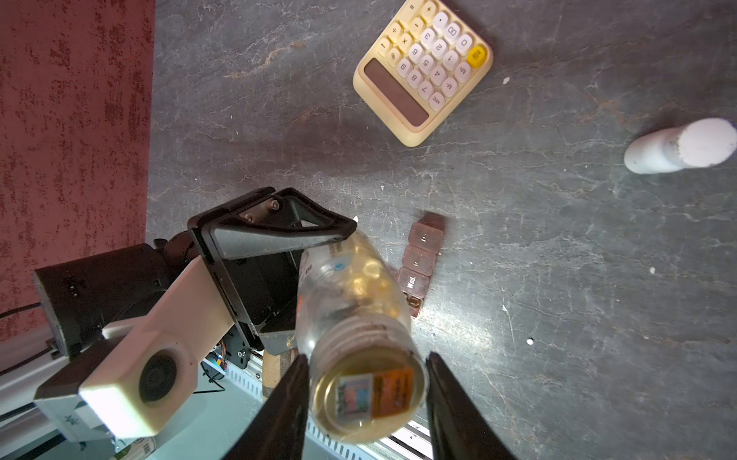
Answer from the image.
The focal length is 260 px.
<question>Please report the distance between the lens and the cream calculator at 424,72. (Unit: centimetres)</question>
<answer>30 cm</answer>
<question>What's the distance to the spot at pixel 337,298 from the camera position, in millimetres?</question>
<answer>106 mm</answer>
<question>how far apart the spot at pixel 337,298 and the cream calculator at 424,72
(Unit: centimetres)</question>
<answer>29 cm</answer>
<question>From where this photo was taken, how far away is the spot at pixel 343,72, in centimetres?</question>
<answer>37 cm</answer>
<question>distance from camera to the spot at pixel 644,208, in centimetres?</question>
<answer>25 cm</answer>
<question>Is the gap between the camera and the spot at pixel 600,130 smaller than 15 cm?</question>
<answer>no</answer>
